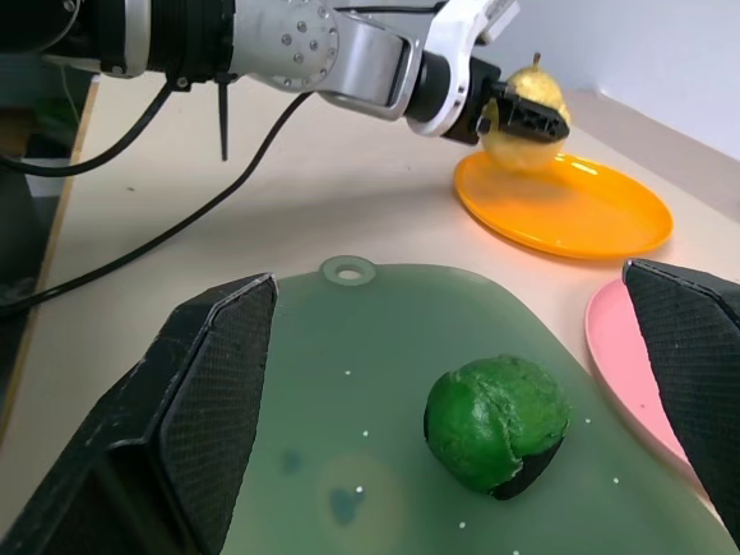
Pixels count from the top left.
Q1. What's the grasp width for the green ball? Tell me briefly.
A1. About 5.9 centimetres across.

Q2. camera to the green ball distance pls
Answer in a sentence.
A2. The depth is 19.8 centimetres.

